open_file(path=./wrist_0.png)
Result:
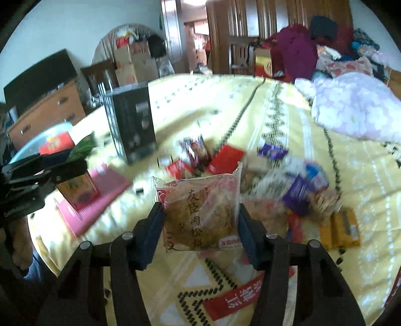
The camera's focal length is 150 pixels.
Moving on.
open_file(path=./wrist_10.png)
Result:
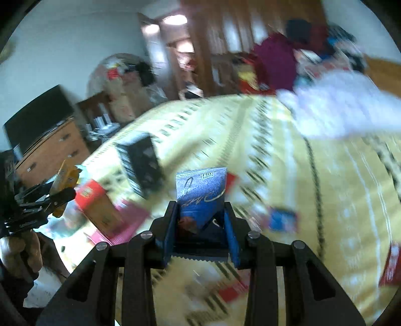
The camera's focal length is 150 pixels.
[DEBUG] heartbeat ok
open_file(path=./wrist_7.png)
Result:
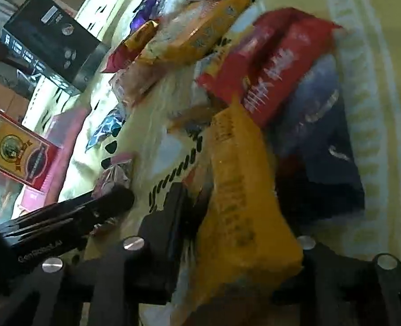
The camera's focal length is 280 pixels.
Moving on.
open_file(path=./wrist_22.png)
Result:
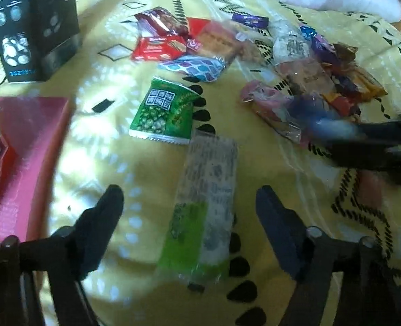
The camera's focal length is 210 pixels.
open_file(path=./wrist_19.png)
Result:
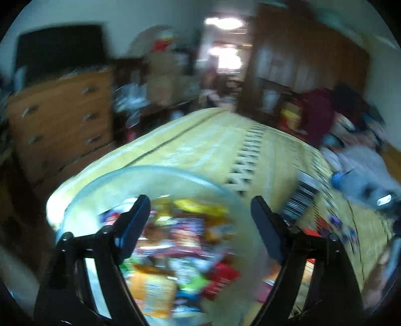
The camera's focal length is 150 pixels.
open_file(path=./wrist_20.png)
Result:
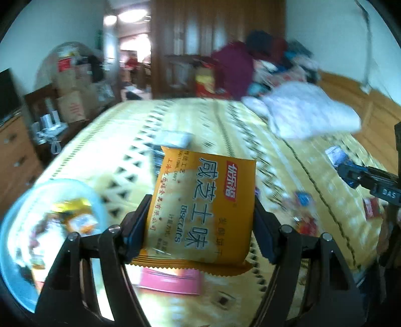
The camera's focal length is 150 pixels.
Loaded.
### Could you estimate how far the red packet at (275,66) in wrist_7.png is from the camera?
0.134 m.

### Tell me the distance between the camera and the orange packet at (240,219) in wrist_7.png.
0.078 m.

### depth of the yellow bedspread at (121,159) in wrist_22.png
0.146 m.

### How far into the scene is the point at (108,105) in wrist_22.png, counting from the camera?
0.169 m.

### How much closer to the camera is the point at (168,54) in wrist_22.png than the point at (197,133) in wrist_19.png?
0.571 m.

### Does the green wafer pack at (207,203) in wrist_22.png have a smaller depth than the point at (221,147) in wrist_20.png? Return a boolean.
True

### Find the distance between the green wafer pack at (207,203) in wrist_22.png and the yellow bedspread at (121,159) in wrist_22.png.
0.071 m.

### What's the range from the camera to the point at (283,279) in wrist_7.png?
0.070 m.

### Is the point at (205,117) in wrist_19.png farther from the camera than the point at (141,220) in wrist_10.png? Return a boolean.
True

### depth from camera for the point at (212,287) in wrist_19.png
0.180 m.

